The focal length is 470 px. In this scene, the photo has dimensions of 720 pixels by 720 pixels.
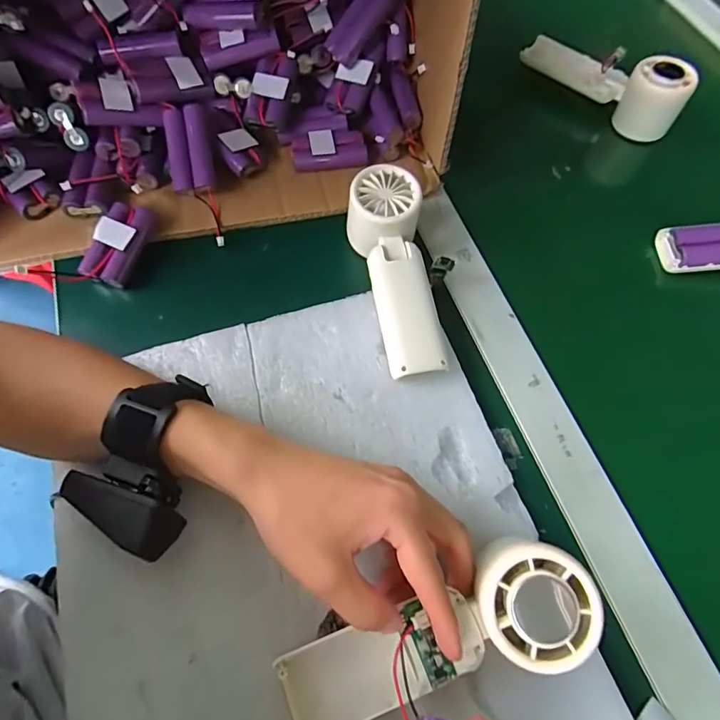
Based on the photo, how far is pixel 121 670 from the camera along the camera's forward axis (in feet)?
0.832

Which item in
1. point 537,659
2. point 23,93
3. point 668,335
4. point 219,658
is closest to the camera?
point 537,659

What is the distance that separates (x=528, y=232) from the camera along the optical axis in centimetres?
44.3

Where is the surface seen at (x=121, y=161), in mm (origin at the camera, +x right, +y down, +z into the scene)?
(-203, -169, 401)

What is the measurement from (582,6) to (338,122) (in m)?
0.587

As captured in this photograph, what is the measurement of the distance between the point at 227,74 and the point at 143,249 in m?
0.171

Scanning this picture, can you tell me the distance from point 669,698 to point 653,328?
30.0cm

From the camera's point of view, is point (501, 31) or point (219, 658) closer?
point (219, 658)

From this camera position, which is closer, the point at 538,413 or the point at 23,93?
the point at 538,413

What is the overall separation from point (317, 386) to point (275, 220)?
0.163 meters

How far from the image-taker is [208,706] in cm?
24.9

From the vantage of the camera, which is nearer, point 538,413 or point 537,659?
point 537,659

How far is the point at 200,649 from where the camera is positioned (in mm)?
262

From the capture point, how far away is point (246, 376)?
335 millimetres

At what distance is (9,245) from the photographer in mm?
388

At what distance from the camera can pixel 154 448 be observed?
25.6 cm

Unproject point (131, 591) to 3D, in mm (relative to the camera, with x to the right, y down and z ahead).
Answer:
(-132, 134, 272)

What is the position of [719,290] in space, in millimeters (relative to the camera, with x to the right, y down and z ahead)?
(322, -62, 422)

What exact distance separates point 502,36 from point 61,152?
0.700 meters

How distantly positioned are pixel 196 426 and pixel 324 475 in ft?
0.254

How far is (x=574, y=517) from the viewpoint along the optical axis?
0.311 m

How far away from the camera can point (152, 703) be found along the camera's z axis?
9.78 inches

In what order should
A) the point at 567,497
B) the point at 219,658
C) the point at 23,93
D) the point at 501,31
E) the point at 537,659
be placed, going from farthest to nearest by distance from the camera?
the point at 501,31
the point at 23,93
the point at 567,497
the point at 219,658
the point at 537,659
